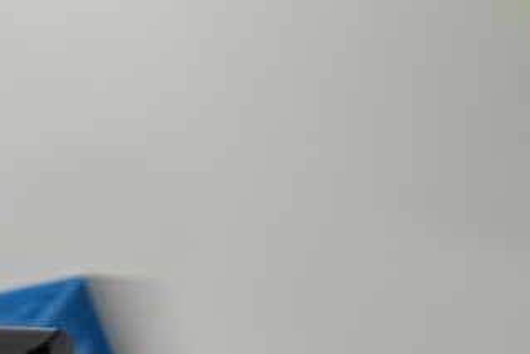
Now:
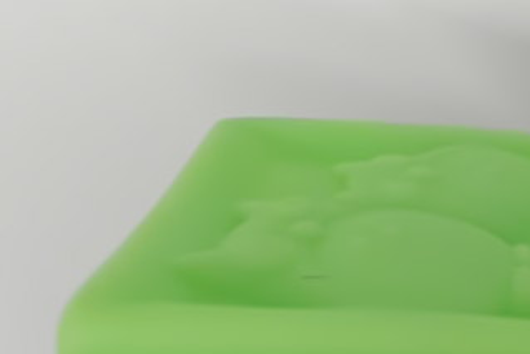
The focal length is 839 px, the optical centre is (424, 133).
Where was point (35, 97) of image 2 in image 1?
[271, 43]
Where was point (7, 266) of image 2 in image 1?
[272, 150]
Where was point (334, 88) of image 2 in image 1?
out of view
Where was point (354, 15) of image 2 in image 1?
out of view
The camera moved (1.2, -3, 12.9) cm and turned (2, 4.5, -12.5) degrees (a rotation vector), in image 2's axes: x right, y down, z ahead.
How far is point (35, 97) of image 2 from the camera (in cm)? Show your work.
Same point in image 1: (271, 43)
Lens distortion: small
Corrected for the turn = (271, 43) rotated by (-2, -4.5, 12.5) degrees = (223, 33)
Disparity in x = 223 - 35 = 188 px
Pixels from centre = 223 - 424 = -201 px
Depth = (focal length * move right - pixels from centre * move ahead) / disparity = (839 * 1.2 - (-201) * 12.9) / 188 = (1006.8 - (-2592.9)) / 188 = 3599.7 / 188 = 19.1 cm
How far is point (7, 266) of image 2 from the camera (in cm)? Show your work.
Same point in image 1: (272, 150)
Lens distortion: small
Corrected for the turn = (272, 150) rotated by (-2, -4.5, 12.5) degrees = (200, 138)
Disparity in x = 200 - 7 = 193 px
Pixels from centre = 200 - 424 = -224 px
Depth = (focal length * move right - pixels from centre * move ahead) / disparity = (839 * 1.2 - (-224) * 12.9) / 193 = (1006.8 - (-2889.6)) / 193 = 3896.4 / 193 = 20.2 cm
